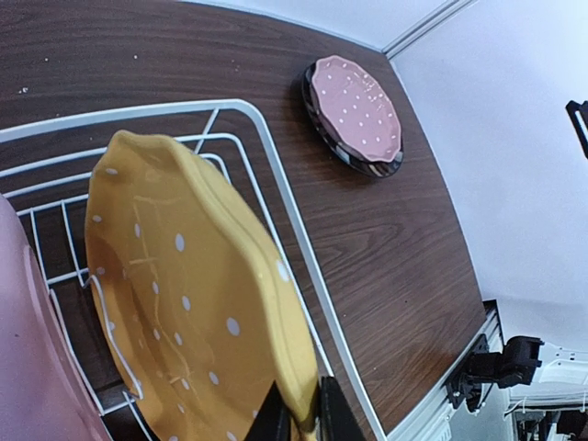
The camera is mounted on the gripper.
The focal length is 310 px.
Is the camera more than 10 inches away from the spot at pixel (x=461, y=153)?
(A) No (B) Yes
B
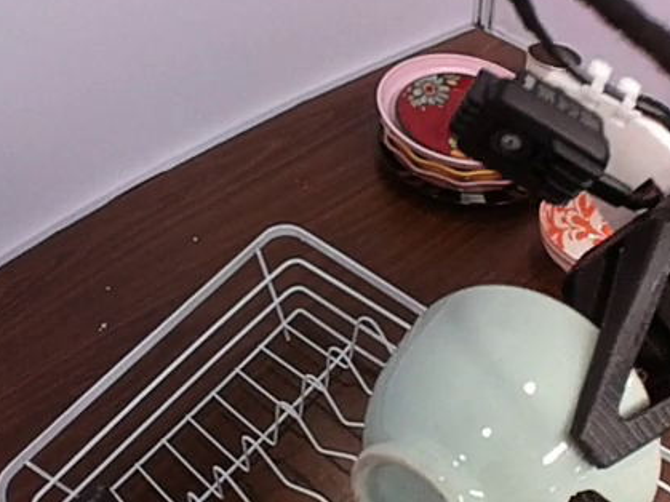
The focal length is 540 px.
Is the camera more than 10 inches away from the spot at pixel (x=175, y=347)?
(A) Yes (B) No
A
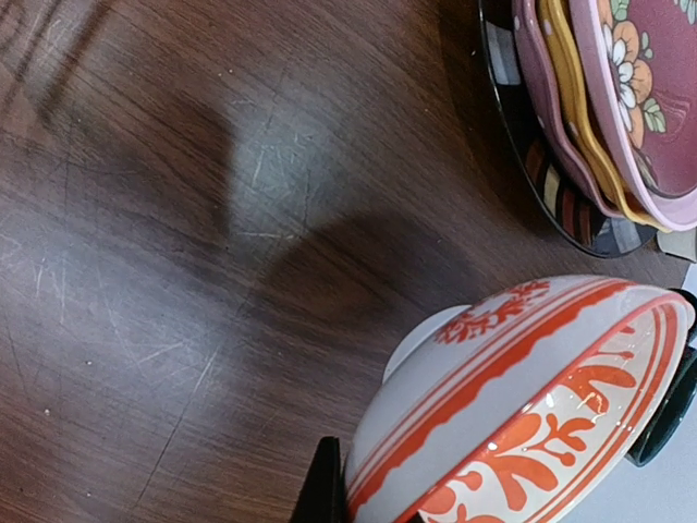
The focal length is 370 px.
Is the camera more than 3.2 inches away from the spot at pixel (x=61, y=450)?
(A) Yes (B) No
A
